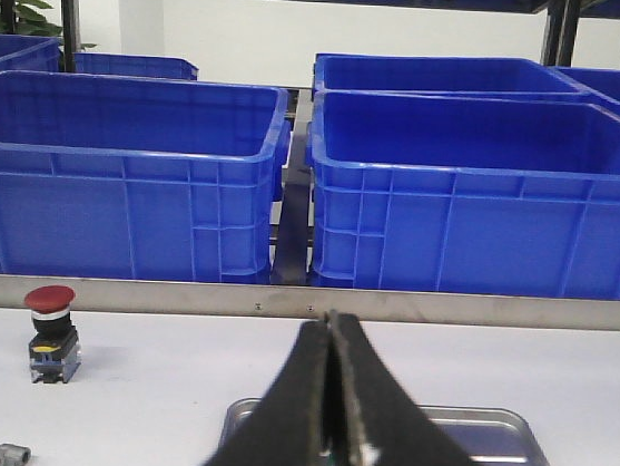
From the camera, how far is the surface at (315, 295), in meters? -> 0.598 m
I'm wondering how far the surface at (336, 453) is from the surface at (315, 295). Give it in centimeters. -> 50.0 cm
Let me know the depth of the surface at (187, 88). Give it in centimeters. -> 81.2 cm
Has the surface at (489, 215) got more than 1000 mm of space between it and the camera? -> No
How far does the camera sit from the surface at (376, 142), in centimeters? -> 84.1 cm
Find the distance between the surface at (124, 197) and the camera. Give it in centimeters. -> 56.1 cm
